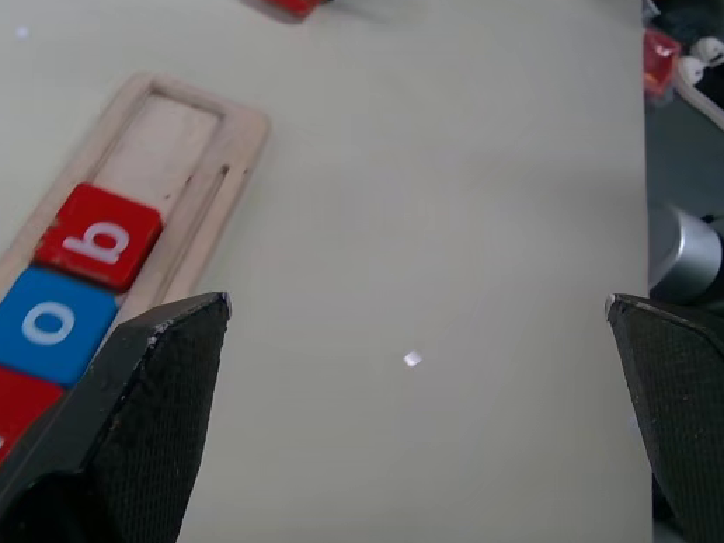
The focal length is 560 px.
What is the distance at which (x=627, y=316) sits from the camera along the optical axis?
0.095 meters

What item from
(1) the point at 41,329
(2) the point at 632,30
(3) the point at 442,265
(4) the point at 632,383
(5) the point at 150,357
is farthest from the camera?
(2) the point at 632,30

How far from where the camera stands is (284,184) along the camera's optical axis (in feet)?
0.682

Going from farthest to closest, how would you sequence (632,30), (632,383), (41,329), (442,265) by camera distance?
(632,30) > (442,265) > (41,329) > (632,383)

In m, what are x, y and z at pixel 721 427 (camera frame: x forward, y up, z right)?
(0.069, -0.020, 0.046)

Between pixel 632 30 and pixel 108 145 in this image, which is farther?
pixel 632 30

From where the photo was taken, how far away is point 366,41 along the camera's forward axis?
0.252 meters

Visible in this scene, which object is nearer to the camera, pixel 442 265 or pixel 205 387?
pixel 205 387

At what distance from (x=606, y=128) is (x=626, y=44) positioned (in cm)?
7.3

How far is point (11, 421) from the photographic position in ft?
0.501

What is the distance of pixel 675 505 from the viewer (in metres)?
0.080

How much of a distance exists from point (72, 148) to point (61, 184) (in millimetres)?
16

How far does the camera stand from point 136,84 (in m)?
0.211

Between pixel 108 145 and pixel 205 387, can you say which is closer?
pixel 205 387

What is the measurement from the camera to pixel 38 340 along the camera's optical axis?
0.164 m

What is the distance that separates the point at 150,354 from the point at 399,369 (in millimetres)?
124

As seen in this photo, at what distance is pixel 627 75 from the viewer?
0.288 meters

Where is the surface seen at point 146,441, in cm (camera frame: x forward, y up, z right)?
(6.8, -2.1, -2.6)

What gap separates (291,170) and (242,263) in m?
0.044

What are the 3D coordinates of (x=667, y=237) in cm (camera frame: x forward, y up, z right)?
(37.4, 2.3, 20.9)

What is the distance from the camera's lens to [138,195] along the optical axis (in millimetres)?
195

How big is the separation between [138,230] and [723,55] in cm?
158.5
